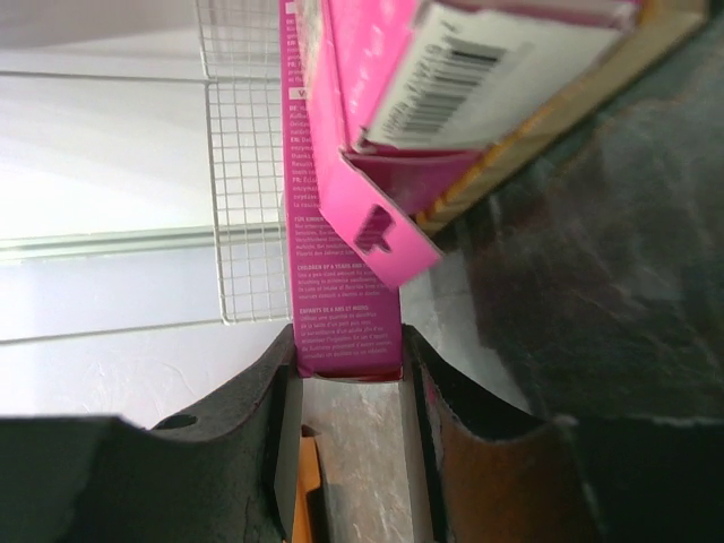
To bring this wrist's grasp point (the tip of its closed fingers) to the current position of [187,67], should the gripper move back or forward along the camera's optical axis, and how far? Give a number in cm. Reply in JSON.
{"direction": "forward", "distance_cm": 20.5}

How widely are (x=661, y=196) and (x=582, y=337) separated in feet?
0.112

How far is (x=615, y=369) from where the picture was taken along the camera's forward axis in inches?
3.42

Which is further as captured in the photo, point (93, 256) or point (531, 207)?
point (93, 256)

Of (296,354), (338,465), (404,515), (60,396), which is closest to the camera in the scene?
(296,354)

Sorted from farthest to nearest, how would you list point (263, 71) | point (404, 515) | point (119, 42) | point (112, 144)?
point (112, 144)
point (263, 71)
point (119, 42)
point (404, 515)

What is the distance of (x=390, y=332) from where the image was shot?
0.128 m

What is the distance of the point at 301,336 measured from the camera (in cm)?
12.7

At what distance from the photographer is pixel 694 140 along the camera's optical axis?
68 mm

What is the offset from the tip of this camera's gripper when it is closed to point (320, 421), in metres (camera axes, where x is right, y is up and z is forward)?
(-0.041, -0.143, 0.335)

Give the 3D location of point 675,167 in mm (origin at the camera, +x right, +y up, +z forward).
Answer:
(51, 17, 71)

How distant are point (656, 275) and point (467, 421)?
0.138 ft

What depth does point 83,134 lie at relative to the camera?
428mm

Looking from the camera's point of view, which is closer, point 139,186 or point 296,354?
point 296,354

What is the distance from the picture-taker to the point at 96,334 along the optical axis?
0.705m

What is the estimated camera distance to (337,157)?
0.093 m

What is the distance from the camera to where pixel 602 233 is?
0.285 feet

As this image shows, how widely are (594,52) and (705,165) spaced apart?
2.5cm

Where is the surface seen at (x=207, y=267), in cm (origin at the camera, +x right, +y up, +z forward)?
(-26.8, 0.9, 77.5)

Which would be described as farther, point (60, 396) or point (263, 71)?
point (60, 396)

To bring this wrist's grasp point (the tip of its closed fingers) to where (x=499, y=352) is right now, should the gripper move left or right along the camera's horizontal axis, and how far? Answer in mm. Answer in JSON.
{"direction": "right", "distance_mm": 42}

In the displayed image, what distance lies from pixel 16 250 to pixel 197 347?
319mm

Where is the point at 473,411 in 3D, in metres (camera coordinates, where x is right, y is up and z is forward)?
(0.020, -0.024, 0.077)

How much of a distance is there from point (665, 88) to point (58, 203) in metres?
0.684

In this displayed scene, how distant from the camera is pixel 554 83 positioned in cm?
6.8

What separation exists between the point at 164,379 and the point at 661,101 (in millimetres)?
781

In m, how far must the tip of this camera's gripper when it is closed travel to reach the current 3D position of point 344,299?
0.024
